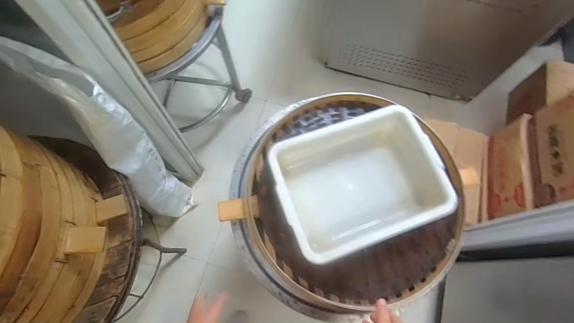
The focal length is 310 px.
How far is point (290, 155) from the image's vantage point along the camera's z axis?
0.74 m

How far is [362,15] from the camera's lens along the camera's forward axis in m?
1.30

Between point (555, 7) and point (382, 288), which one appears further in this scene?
point (555, 7)

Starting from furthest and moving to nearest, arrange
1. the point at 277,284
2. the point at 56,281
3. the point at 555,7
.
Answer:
the point at 555,7 > the point at 277,284 > the point at 56,281

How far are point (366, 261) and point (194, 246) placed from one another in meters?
0.89

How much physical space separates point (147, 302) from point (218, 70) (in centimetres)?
109.6

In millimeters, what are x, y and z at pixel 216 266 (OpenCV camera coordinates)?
(-302, 451, 1316)

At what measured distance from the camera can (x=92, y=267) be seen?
674 mm

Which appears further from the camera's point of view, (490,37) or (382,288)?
(490,37)

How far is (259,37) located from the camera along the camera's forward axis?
2.35m

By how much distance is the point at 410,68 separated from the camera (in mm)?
1482

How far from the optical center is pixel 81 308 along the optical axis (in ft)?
2.21

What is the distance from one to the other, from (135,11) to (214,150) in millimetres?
788

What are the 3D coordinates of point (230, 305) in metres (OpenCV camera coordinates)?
(-0.241, 0.608, 1.300)

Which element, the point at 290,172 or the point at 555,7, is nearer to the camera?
the point at 290,172

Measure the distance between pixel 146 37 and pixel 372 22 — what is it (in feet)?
3.02

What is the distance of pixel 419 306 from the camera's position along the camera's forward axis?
123.9 cm

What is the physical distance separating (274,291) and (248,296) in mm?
674

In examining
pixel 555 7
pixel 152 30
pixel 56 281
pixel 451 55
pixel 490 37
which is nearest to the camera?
pixel 56 281

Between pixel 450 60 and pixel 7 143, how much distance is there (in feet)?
5.14

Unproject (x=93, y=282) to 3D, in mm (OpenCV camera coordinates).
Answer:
(-435, 272, 691)

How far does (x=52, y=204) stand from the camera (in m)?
0.57

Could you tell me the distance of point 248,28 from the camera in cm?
230.8
